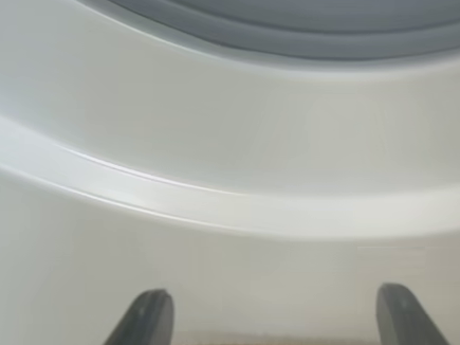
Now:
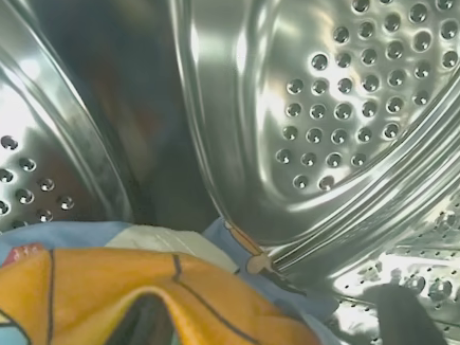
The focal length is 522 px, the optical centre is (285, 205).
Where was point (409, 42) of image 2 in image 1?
out of view
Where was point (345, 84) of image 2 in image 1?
out of view
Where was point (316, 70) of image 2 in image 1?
out of view
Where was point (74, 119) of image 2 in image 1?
out of view
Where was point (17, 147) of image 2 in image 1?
out of view
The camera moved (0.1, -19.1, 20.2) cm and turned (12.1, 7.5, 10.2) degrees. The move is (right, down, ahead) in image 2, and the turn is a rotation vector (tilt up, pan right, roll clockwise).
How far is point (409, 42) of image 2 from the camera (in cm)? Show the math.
Same point in image 1: out of view, so can't triangulate
Depth ~ 29.4 cm
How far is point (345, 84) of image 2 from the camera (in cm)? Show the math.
Same point in image 1: out of view, so can't triangulate
Depth ~ 30.4 cm
